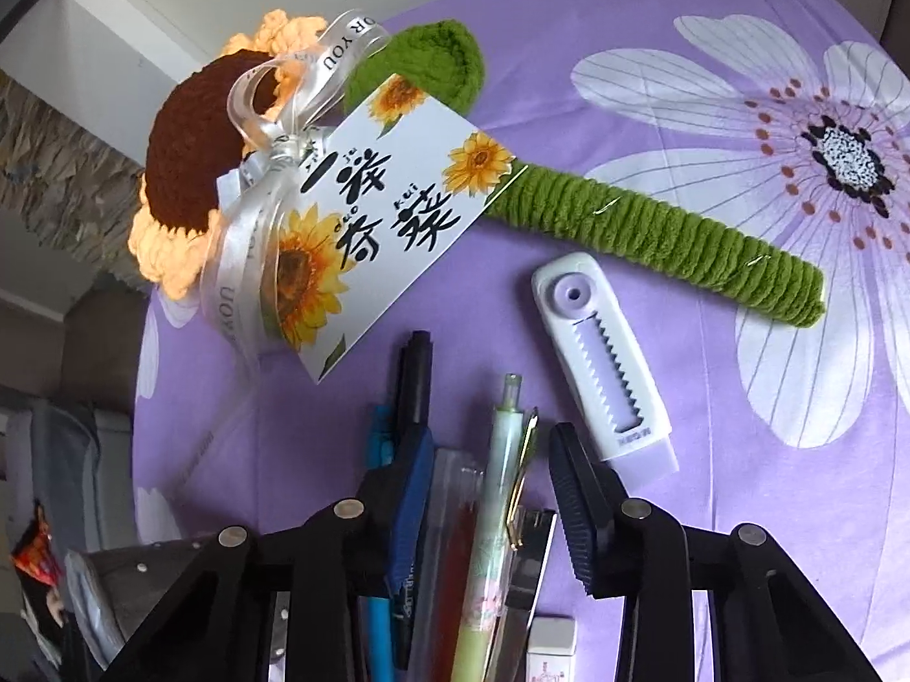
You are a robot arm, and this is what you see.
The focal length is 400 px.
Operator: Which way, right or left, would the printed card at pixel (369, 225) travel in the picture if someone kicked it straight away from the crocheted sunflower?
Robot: right
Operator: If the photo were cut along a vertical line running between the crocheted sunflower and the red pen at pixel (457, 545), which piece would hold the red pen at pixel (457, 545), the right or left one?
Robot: right
